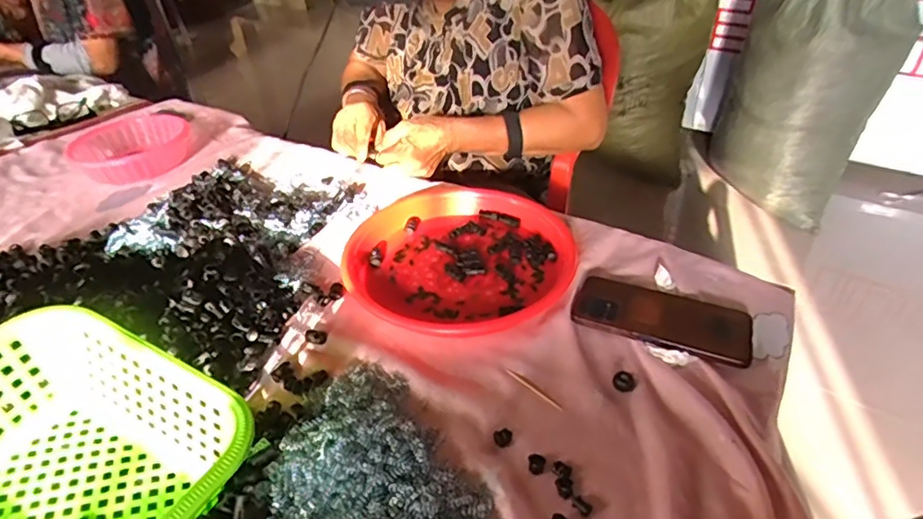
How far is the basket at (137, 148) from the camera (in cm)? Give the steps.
Opposite edges: (71, 163), (191, 128)
Real size: about 20.1 cm
Apparent size = sqrt((191 - 71)^2 + (163 - 128)^2) = 125 px
Focal length: about 540 px
Depth = focal length * real size / apparent size = 540 * 20.1 / 125 = 86.8 cm
